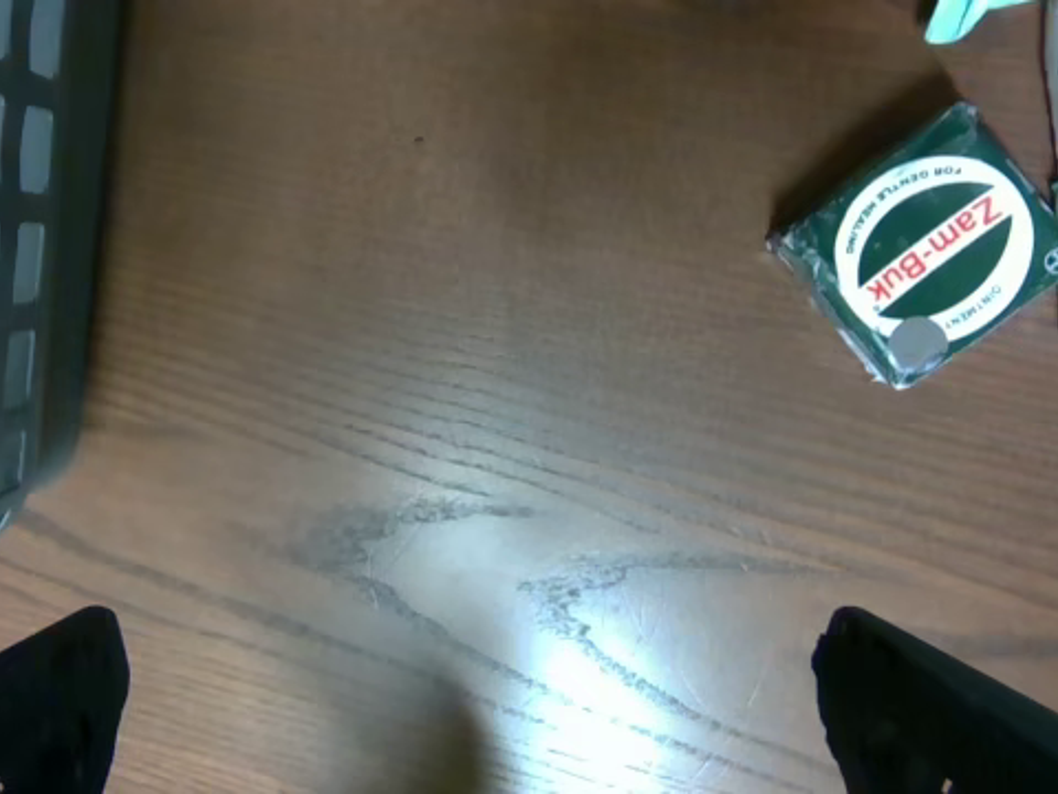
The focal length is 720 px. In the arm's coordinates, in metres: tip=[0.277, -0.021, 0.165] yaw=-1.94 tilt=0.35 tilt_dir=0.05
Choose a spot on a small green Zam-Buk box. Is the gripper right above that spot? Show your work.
Small green Zam-Buk box: pixel (931, 245)
Going straight down, the gripper lands at: (530, 423)
Gap right in the picture ≈ 0.121 m
Gap up in the picture ≈ 0.064 m
Picture right, in the arm's axes = (cos(yaw), sin(yaw)) = (cos(-1.94), sin(-1.94)) = (-0.361, -0.933)
Picture up, in the arm's axes = (-sin(yaw), cos(yaw)) = (0.933, -0.361)
Move = gap right × picture right + gap up × picture up = 0.121 × (-0.361, -0.933) + 0.064 × (0.933, -0.361) = (0.016, -0.136) m
Target = tip + move = (0.277, -0.021) + (0.016, -0.136) = (0.293, -0.157) m
Length of the move = √(0.016² + (-0.136)²) = 0.137 m
Lined up (within 0.02 m)? 0.137 ≥ 0.02, so no
